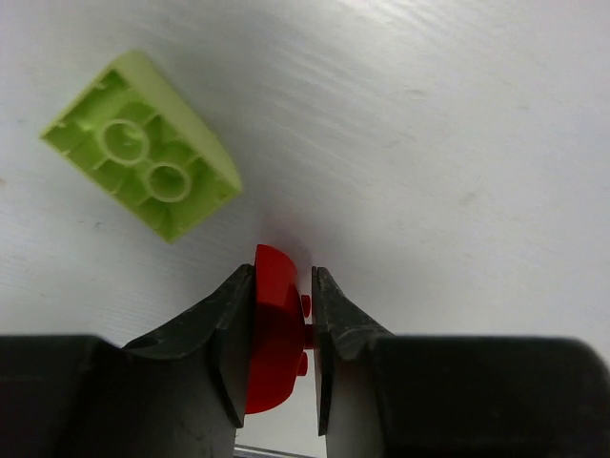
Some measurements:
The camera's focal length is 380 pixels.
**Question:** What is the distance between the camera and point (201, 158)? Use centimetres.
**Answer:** approx. 11.3 cm

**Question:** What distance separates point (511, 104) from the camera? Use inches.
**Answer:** approx. 5.1 in

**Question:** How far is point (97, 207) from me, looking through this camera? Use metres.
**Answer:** approx. 0.138 m

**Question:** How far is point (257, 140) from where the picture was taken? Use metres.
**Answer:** approx. 0.129 m

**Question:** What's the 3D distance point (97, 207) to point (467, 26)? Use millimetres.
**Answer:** approx. 140 mm

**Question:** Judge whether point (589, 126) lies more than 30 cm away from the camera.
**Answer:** no

